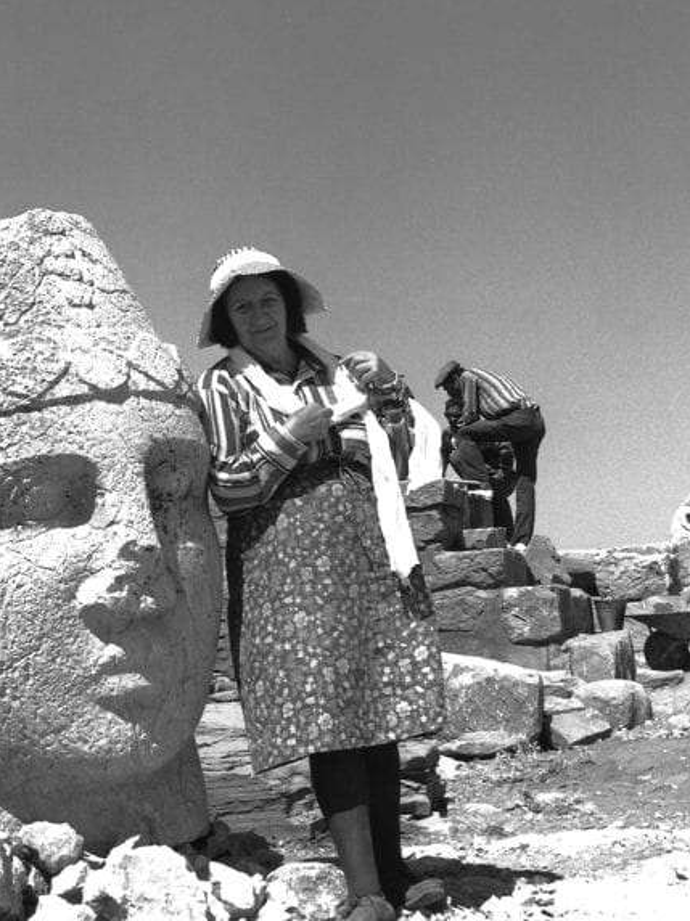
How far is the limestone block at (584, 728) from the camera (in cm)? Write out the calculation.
Edges: (548, 737), (610, 722)
Real size ≈ 33.1 cm
Apparent size = √((610 − 548)² + (737 − 722)²) = 64 px
Focal length ≈ 1430 px
Depth = focal length × real size / apparent size = 1430 × 33.1 / 64 = 739.6 cm
